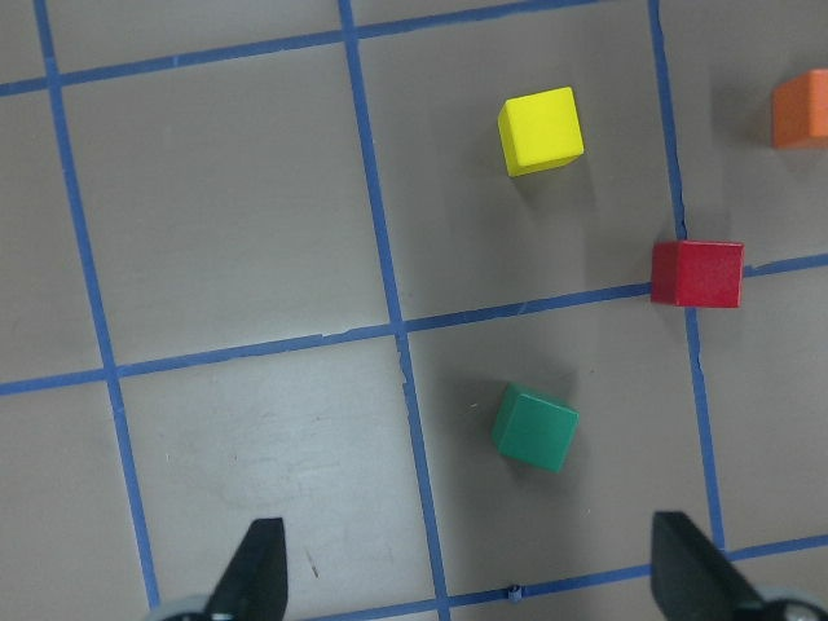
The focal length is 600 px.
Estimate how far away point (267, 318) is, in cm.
49.3
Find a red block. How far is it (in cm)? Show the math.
Position in the image: (694, 272)
Edge pixels: (696, 305), (698, 240)
Size in pixels = sqrt((698 - 696)**2 + (305 - 240)**2) = 65 px
Actual size ~ 4.8 cm
Depth = focal length * actual size / size in pixels = 600 * 4.8 / 65 = 44.3 cm
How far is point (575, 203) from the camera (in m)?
0.491
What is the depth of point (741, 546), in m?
0.511
